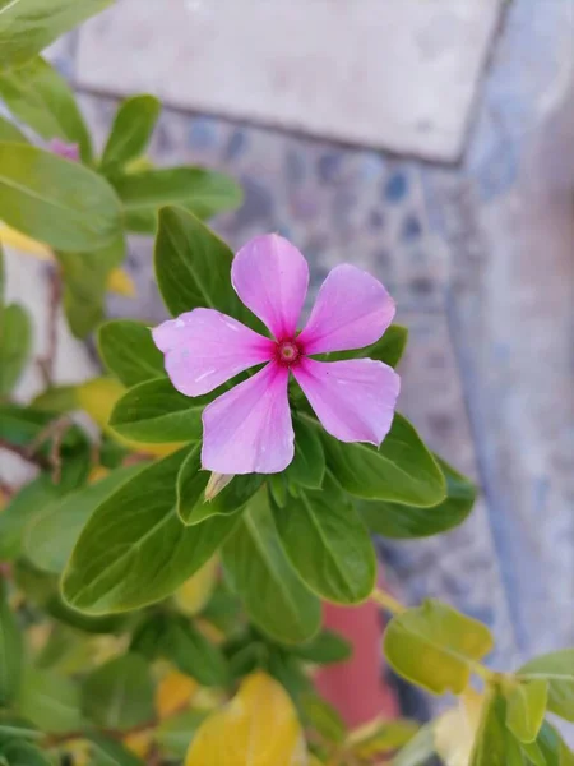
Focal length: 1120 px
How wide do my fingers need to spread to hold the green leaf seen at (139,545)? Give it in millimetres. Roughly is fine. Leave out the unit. 23
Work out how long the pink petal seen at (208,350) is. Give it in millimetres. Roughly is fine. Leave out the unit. 19
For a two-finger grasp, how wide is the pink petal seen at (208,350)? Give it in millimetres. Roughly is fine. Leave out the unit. 14
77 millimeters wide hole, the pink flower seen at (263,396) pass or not Yes
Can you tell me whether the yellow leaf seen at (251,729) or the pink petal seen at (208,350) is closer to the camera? pink petal
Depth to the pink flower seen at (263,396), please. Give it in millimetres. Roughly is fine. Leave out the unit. 195
